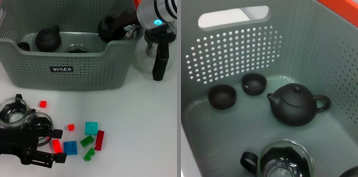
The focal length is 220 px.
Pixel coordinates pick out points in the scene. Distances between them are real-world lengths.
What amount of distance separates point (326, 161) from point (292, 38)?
0.222 metres

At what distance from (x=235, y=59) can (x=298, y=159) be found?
0.634 ft

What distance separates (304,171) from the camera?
0.319 metres

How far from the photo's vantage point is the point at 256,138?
1.206ft

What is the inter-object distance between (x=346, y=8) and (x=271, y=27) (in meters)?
0.122

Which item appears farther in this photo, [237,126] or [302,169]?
[237,126]

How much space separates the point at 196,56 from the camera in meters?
0.344

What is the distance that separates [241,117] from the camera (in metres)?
0.394

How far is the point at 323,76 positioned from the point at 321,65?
0.022 meters

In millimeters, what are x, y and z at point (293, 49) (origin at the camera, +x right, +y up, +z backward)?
(47, 75, -431)

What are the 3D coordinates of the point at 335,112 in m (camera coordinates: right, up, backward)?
(0.119, -0.044, -0.404)

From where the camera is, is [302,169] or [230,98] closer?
[302,169]

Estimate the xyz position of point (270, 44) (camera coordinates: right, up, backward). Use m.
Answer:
(0.002, 0.079, -0.401)

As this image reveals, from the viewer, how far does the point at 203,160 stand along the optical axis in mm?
335

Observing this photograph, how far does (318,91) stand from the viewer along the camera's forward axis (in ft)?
1.397

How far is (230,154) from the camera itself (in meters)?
0.344

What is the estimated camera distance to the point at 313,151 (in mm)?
361

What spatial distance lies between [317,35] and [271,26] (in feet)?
0.263

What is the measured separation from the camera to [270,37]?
0.389m

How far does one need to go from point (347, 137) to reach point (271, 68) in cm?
19.0
